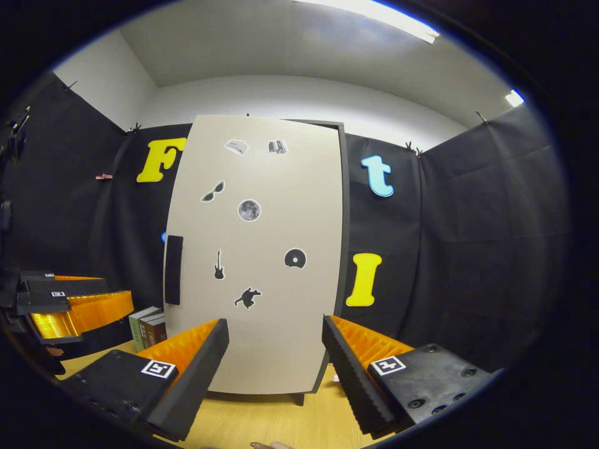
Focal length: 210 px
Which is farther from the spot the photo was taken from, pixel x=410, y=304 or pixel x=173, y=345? pixel x=410, y=304
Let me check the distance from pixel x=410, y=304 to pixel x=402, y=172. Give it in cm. 66.7
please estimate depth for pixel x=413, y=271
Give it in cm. 75.8
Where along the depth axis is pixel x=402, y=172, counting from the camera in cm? 82.4
